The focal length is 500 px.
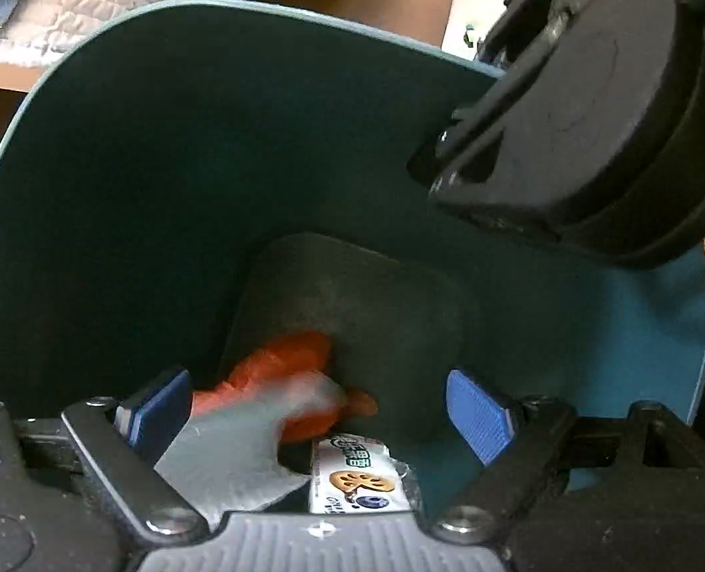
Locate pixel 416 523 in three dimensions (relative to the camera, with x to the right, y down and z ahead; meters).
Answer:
(0.009, 0.033, 0.063)

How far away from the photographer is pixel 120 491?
66mm

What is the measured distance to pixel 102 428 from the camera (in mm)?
84

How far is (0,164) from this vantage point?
5.07 inches

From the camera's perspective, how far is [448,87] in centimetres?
13.2

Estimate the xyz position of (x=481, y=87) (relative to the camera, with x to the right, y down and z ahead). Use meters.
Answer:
(0.036, -0.054, 0.126)

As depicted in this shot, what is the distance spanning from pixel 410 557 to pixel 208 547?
2.6 cm

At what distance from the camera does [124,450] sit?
7.7 cm

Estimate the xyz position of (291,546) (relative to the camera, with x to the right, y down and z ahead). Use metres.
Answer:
(-0.007, 0.034, 0.058)

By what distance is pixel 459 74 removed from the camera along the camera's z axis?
123mm

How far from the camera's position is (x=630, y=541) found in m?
0.052

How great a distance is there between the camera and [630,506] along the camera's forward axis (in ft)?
0.195

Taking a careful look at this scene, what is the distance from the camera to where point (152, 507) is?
0.063 m

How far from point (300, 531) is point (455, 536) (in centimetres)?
2.1
